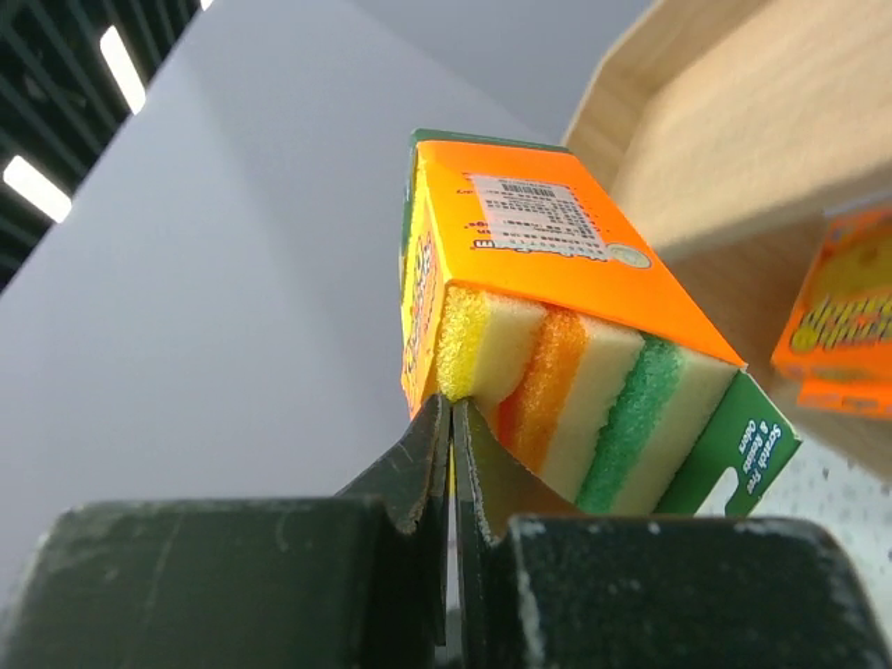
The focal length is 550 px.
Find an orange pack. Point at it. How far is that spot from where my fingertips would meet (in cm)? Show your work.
Where the fingertips would meet: pixel (451, 409), depth ≈ 14.9 cm
Orange pack: pixel (834, 347), depth ≈ 39.2 cm
Ahead = object depth - fingertip depth = 39.2 - 14.9 = 24.3 cm
Right of the fingertips ≈ 27.4 cm
Down from the fingertips ≈ -1.5 cm
Distance = sqrt(ahead^2 + right^2 + down^2) = sqrt(24.3^2 + 27.4^2 + (-1.5)^2) = 36.7 cm
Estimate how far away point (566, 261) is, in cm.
15.4
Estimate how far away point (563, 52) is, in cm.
81.6
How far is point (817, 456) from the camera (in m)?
0.638
